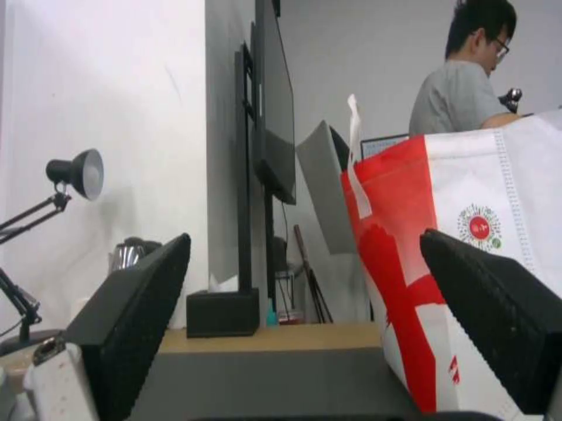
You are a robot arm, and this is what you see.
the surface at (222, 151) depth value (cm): 114.4
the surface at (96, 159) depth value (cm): 88.4
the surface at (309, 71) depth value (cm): 347.4
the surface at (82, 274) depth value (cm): 103.6
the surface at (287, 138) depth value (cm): 145.5
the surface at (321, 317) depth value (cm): 306.8
